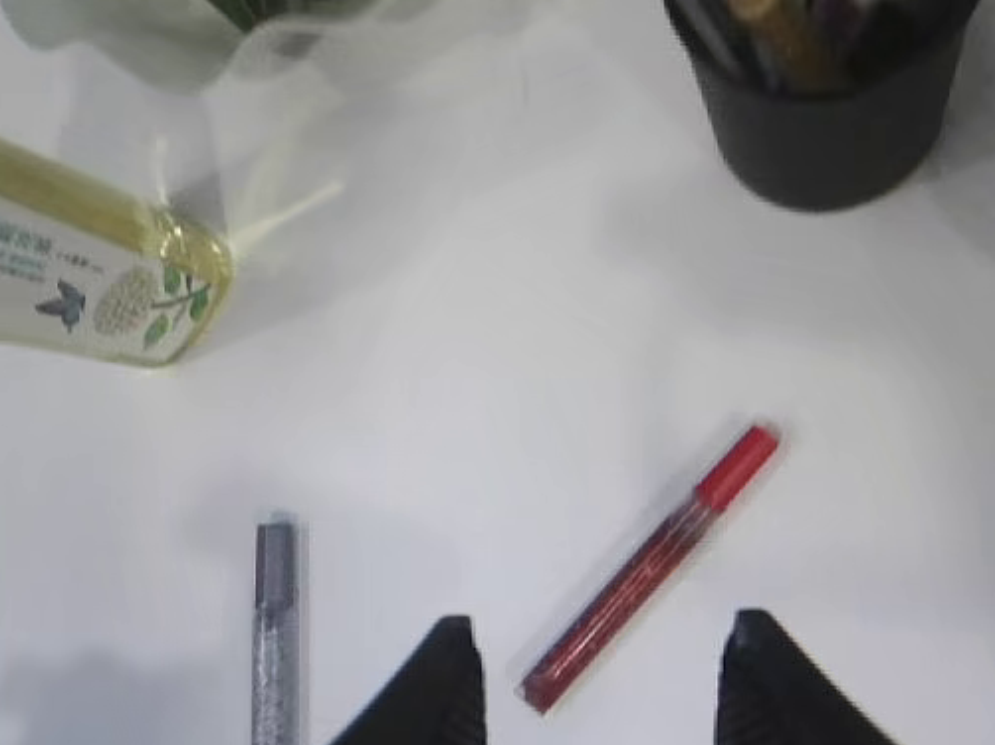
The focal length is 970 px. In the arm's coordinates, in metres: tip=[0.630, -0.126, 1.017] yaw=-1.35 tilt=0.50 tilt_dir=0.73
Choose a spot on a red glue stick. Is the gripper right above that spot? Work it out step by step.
Red glue stick: at (651, 569)
Where the gripper would land: (747, 510)
Offset right in the image ≈ -0.032 m
Offset up in the image ≈ -0.019 m
Image right, in the arm's axes = (cos(yaw), sin(yaw)) = (cos(-1.35), sin(-1.35)) = (0.219, -0.976)
Image up, in the arm's axes = (-sin(yaw), cos(yaw)) = (0.976, 0.219)
Move = offset right * image right + offset up * image up = -0.032 * (0.219, -0.976) + (-0.019) * (0.976, 0.219) = (-0.026, 0.027) m
New position = tip + move = (0.630, -0.126) + (-0.026, 0.027) = (0.604, -0.099) m
Length of the move = sqrt((-0.026)^2 + 0.027^2) = 0.037 m
Lined up (within 0.02 m)? 0.037 >= 0.02, so no
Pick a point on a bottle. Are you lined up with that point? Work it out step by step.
Bottle: at (86, 276)
Where the gripper would land: (747, 510)
Offset right in the image ≈ -0.212 m
Offset up in the image ≈ 0.081 m
Image right, in the arm's axes = (cos(yaw), sin(yaw)) = (cos(-1.35), sin(-1.35)) = (0.219, -0.976)
Image up, in the arm's axes = (-sin(yaw), cos(yaw)) = (0.976, 0.219)
Move = offset right * image right + offset up * image up = -0.212 * (0.219, -0.976) + 0.081 * (0.976, 0.219) = (0.033, 0.225) m
New position = tip + move = (0.630, -0.126) + (0.033, 0.225) = (0.663, 0.099) m
Length of the move = sqrt(0.033^2 + 0.225^2) = 0.227 m
Lined up (within 0.02 m)? 0.227 >= 0.02, so no
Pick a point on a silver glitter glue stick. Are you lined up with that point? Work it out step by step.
Silver glitter glue stick: at (274, 654)
Where the gripper would land: (747, 510)
Offset right in the image ≈ -0.175 m
Offset up in the image ≈ -0.054 m
Image right, in the arm's axes = (cos(yaw), sin(yaw)) = (cos(-1.35), sin(-1.35)) = (0.219, -0.976)
Image up, in the arm's axes = (-sin(yaw), cos(yaw)) = (0.976, 0.219)
Move = offset right * image right + offset up * image up = -0.175 * (0.219, -0.976) + (-0.054) * (0.976, 0.219) = (-0.091, 0.159) m
New position = tip + move = (0.630, -0.126) + (-0.091, 0.159) = (0.539, 0.033) m
Length of the move = sqrt((-0.091)^2 + 0.159^2) = 0.183 m
Lined up (within 0.02 m)? 0.183 >= 0.02, so no
